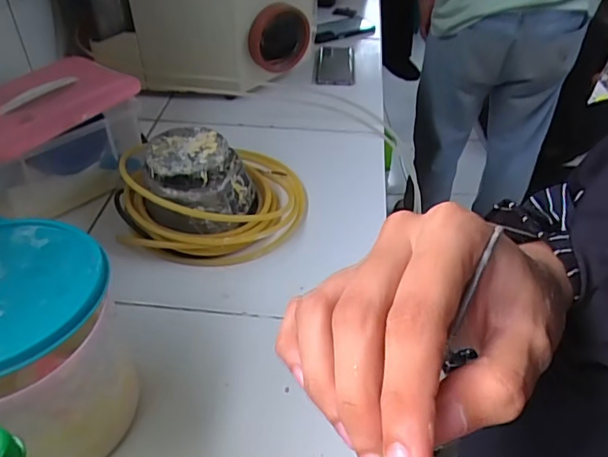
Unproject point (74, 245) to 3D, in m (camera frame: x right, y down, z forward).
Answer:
(-0.198, 0.015, 0.428)

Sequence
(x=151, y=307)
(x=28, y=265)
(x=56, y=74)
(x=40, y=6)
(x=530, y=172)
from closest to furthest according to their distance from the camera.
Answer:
(x=28, y=265)
(x=151, y=307)
(x=56, y=74)
(x=40, y=6)
(x=530, y=172)

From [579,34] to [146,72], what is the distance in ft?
3.504

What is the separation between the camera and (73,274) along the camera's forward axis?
403 mm

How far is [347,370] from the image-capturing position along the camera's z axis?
154 millimetres

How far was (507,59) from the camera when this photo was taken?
131.7 cm

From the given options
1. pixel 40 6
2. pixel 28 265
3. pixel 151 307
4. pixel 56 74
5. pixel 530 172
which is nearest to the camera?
pixel 28 265

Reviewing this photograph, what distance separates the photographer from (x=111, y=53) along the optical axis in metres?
0.882

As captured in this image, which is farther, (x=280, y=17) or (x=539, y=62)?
(x=539, y=62)

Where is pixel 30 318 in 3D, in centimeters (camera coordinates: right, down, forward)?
(-20.3, 6.7, 36.9)

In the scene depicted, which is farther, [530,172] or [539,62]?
[530,172]

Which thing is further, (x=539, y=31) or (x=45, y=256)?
(x=539, y=31)

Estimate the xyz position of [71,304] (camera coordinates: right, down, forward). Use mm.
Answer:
(-177, 58, 379)

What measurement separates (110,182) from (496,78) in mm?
1073

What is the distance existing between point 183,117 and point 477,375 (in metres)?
0.821

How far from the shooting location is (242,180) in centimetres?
64.5

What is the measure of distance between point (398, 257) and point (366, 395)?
49 millimetres

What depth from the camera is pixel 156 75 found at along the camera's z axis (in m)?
0.844

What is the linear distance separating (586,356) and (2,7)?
34.47 inches

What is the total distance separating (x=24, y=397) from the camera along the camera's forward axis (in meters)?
0.344

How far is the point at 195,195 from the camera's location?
59.1cm

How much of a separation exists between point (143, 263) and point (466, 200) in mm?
1635

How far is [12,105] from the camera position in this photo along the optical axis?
2.087 ft
